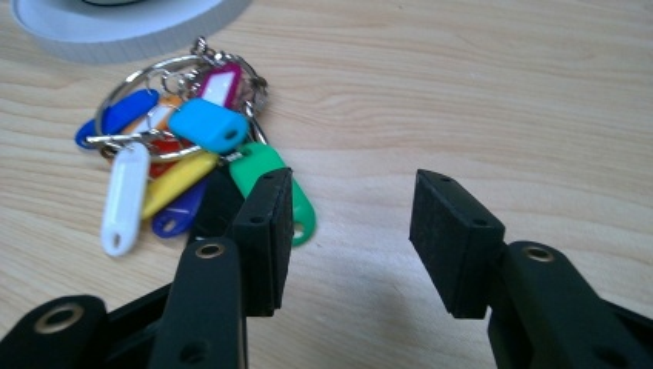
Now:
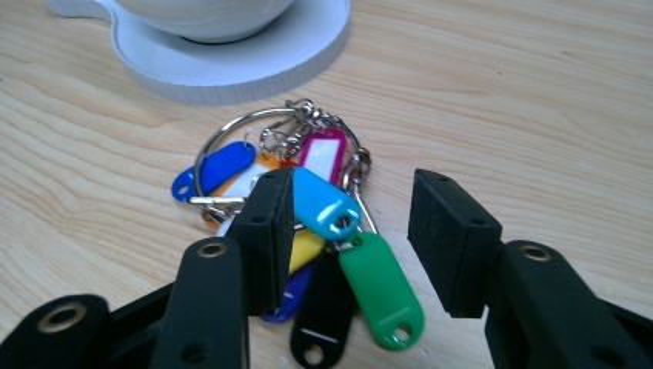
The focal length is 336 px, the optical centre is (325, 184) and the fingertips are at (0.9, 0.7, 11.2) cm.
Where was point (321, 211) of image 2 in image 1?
[213, 131]
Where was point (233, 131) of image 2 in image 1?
[139, 83]
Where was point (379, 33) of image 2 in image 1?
out of view
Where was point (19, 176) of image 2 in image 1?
out of view
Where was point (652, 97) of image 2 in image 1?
[536, 14]
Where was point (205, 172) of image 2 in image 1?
[109, 118]
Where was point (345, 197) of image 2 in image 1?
[234, 114]
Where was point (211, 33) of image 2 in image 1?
out of view
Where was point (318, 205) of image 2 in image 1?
[210, 126]
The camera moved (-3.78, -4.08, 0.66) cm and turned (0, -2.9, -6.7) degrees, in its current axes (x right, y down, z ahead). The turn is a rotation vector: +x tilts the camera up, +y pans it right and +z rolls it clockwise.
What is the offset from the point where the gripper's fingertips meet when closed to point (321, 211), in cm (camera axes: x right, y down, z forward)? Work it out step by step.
Same point in image 1: (213, 131)
Lens distortion: small
Without the rotation = (213, 131) rotated by (0, 2.9, 6.7) degrees = (238, 120)
Parallax in y = 120 − 211 = -91 px
Pixels from centre = 120 − 184 = -64 px
Depth = (focal length × move down − pixels from centre × move ahead) / parallax = (336 × (-4.08) − (-64) × 0.66) / (-91) = (-1370.88 − (-42.24)) / (-91) = -1328.64 / (-91) = 14.6 cm
Right of the camera = (x − centre x) × depth / focal length = (321 − 325) × 14.6 / 336 = -0.2 cm
Down from the camera = (y − centre y) × depth / focal length = (211 − 184) × 14.6 / 336 = 1.2 cm
Offset = (right, down, depth) − fingertips = (-0.2, 1.2, 14.6) − (0.9, 0.7, 11.2) = (-1.1, 0.5, 3.4) cm
Is that point where the fingertips would close? no
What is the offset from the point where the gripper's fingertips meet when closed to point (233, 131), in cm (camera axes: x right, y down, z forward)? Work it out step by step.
Same point in image 1: (139, 83)
Lens distortion: small
Without the rotation = (139, 83) rotated by (0, 2.9, 6.7) degrees = (173, 66)
Parallax in y = 66 − 131 = -65 px
Pixels from centre = 66 − 184 = -118 px
Depth = (focal length × move down − pixels from centre × move ahead) / parallax = (336 × (-4.08) − (-118) × 0.66) / (-65) = (-1370.88 − (-77.88)) / (-65) = -1293 / (-65) = 19.9 cm
Right of the camera = (x − centre x) × depth / focal length = (233 − 325) × 19.9 / 336 = -5.4 cm
Down from the camera = (y − centre y) × depth / focal length = (131 − 184) × 19.9 / 336 = -3.1 cm
Offset = (right, down, depth) − fingertips = (-5.4, -3.1, 19.9) − (0.9, 0.7, 11.2) = (-6.3, -3.8, 8.7) cm
Is that point where the fingertips would close? no
